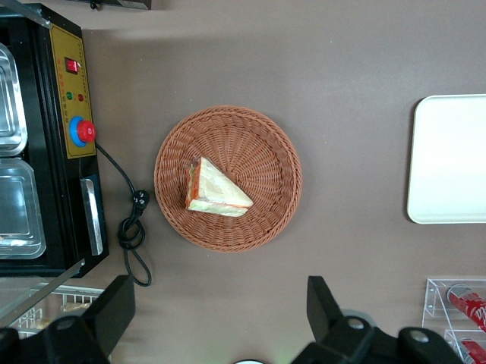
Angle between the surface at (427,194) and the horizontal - 1 degree
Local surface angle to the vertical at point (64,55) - 1 degree
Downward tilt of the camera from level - 80 degrees
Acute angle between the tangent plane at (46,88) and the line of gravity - 67 degrees
